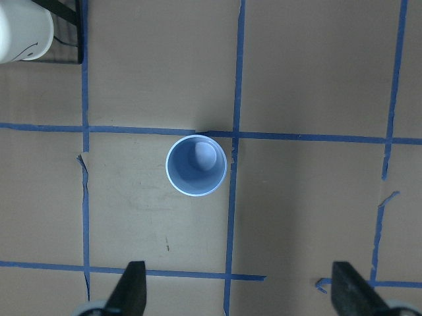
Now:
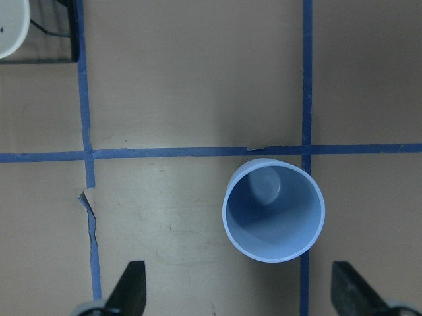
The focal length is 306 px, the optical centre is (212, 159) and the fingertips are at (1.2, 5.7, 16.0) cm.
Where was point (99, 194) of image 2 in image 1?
[91, 157]
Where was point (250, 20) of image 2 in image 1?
[201, 43]
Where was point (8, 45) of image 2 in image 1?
[39, 53]
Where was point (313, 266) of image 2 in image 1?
[237, 214]
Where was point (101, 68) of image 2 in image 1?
[97, 69]
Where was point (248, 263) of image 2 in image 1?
[193, 210]
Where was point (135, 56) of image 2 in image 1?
[121, 63]
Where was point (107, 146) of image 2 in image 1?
[99, 123]
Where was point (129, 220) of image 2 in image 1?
[111, 176]
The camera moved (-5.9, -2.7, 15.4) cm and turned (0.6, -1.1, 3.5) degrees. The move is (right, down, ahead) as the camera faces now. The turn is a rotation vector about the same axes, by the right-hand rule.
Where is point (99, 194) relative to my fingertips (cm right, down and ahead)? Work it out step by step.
In image 1: (91, 157)
Lens distortion: small
Corrected for the turn = (91, 157) rotated by (-0.6, 1.1, -3.5) degrees = (98, 167)
Shift in y = 167 - 194 = -27 px
Pixels from centre = 167 - 159 = 8 px
Depth = (focal length * move down - pixels from centre * move ahead) / shift = (306 * (-2.7) - 8 * 15.4) / (-27) = (-826.2 - 123.2) / (-27) = -949.4 / (-27) = 35.2 cm
Right of the camera = (x - centre x) * depth / focal length = (99 - 212) * 35.2 / 306 = -13.0 cm
Down from the camera = (y - centre y) * depth / focal length = (194 - 159) * 35.2 / 306 = 4.0 cm
From the fingertips = (right, down, depth) - fingertips = (-13.0, 4.0, 35.2) - (1.2, 5.7, 16.0) = (-14.2, -1.7, 19.2) cm
Between the fingers? no
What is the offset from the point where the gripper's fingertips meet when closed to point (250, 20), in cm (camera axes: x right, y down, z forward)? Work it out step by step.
In image 1: (201, 43)
Lens distortion: small
Corrected for the turn = (201, 43) rotated by (-0.6, 1.1, -3.5) degrees = (200, 47)
Shift in x = 200 - 250 = -50 px
Pixels from centre = 200 - 212 = -12 px
Depth = (focal length * move right - pixels from centre * move ahead) / shift = (306 * (-5.9) - (-12) * 15.4) / (-50) = (-1805.4 - (-184.8)) / (-50) = -1620.6 / (-50) = 32.4 cm
Right of the camera = (x - centre x) * depth / focal length = (250 - 212) * 32.4 / 306 = 4.0 cm
Down from the camera = (y - centre y) * depth / focal length = (20 - 159) * 32.4 / 306 = -14.7 cm
From the fingertips = (right, down, depth) - fingertips = (4.0, -14.7, 32.4) - (1.2, 5.7, 16.0) = (2.8, -20.4, 16.4) cm
Between the fingers? no
